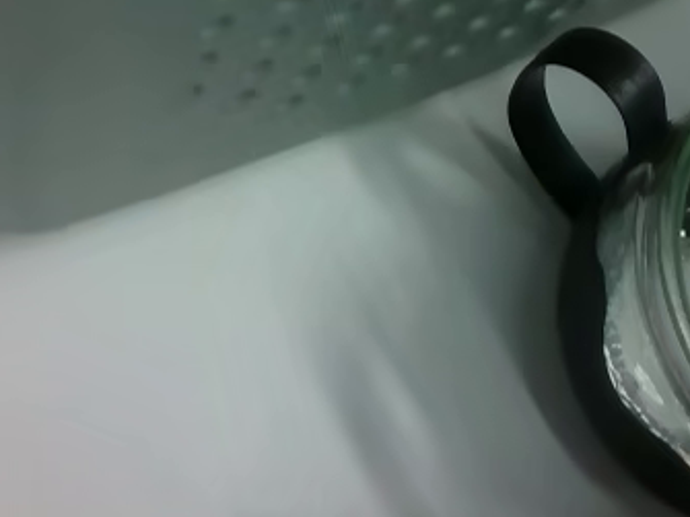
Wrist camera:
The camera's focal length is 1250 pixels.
Q1. Where along the depth axis is the spot at (522, 281), counting from the camera? Use a full sentence.
A1. Measured from the camera, the spot at (522, 281) is 226 mm away.

Q2. Where along the depth axis is the spot at (559, 54), counting from the camera? Use a full sentence.
A2. Measured from the camera, the spot at (559, 54) is 207 mm away.

Q3. Where along the depth axis is the spot at (194, 139), counting from the camera? Use a full sentence.
A3. Measured from the camera, the spot at (194, 139) is 184 mm away.

Q4. Where along the depth axis is the spot at (293, 89), counting from the camera? Use a full sentence.
A4. Measured from the camera, the spot at (293, 89) is 180 mm away.

Q5. Where along the depth axis is the spot at (359, 149), counting from the camera? Use a full sentence.
A5. Measured from the camera, the spot at (359, 149) is 226 mm away.

Q6. Where along the depth axis is the spot at (17, 297), counting from the camera? Use a full sentence.
A6. Measured from the camera, the spot at (17, 297) is 202 mm away.

